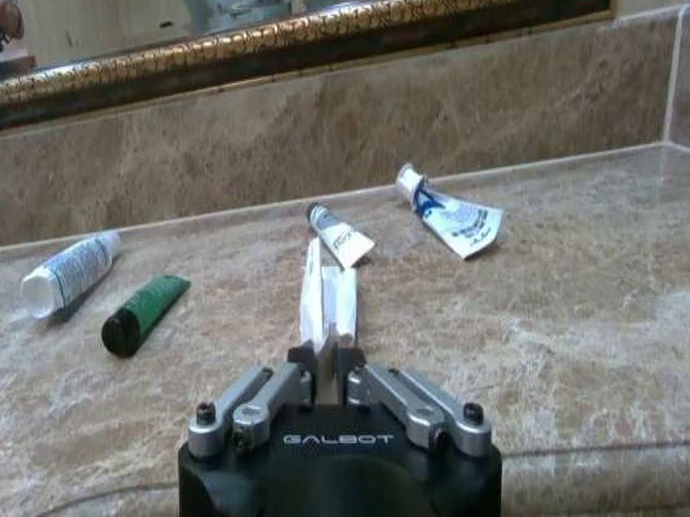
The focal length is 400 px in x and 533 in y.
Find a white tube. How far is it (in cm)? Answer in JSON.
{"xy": [68, 274], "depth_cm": 38.5}
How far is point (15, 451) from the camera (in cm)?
25.2
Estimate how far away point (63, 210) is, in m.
0.58
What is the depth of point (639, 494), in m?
0.18
